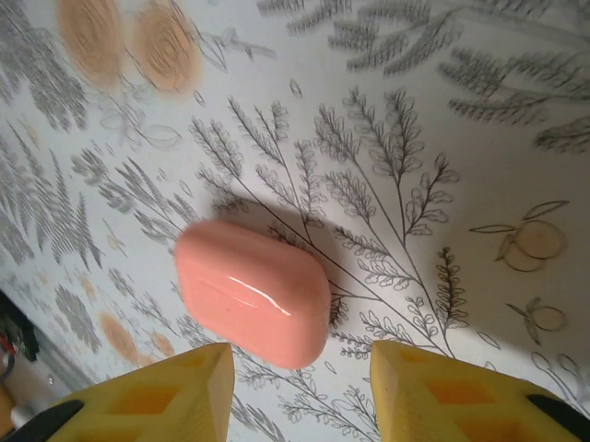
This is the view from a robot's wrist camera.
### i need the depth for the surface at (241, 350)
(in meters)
0.163 m, roughly.

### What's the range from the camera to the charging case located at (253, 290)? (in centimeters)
About 10.4 cm.

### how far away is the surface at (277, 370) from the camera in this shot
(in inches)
The camera is 6.0 in from the surface at (277, 370).

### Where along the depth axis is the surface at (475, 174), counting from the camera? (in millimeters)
Roughly 80 mm from the viewpoint.

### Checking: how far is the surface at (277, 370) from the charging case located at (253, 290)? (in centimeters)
Roughly 6.6 cm in a straight line.

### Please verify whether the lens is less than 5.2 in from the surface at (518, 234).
yes

